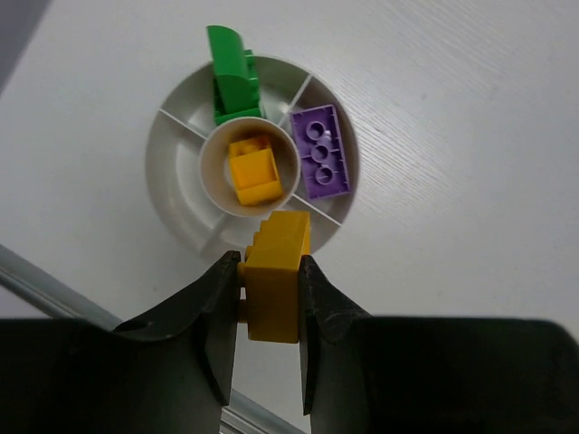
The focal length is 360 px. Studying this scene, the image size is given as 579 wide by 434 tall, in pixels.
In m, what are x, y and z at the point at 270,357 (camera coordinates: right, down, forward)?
(-0.012, 0.140, 0.362)

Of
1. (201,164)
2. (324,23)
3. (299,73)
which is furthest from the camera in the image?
(324,23)

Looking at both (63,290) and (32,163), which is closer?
(32,163)

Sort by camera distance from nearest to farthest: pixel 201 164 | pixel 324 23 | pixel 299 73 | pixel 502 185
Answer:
1. pixel 201 164
2. pixel 299 73
3. pixel 324 23
4. pixel 502 185

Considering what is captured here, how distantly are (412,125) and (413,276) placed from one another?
146mm

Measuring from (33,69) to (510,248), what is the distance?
19.04 inches

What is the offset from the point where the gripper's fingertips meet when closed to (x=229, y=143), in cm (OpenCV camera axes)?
(-3.1, -6.9, 9.2)

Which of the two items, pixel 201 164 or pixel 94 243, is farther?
pixel 94 243

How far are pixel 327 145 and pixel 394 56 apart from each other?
137 millimetres

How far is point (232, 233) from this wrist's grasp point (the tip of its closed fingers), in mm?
177

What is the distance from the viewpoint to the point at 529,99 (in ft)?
1.079

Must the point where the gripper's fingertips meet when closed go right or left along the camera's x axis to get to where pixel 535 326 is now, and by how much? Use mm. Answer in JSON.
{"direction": "right", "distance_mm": 30}

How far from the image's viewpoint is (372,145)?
333 mm

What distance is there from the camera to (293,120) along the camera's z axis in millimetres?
246

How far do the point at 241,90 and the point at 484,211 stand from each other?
267 millimetres

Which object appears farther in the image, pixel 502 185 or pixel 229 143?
pixel 502 185

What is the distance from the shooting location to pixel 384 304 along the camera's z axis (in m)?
0.355

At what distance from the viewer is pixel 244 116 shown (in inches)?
9.06

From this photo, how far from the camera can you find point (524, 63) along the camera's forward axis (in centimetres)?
32.5

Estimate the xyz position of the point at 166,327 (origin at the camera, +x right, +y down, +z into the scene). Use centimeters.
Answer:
(-2.4, 2.2, 7.3)

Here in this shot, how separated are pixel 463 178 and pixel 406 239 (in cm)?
7.9

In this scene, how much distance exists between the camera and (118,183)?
335mm

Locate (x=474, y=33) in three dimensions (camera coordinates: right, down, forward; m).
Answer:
(0.175, -0.170, 0.320)

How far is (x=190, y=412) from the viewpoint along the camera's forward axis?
7.3 centimetres

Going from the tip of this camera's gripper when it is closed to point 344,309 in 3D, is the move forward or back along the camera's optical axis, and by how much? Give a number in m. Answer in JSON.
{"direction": "back", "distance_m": 0.063}

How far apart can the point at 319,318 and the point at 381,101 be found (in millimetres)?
293

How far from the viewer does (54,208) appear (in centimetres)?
33.8
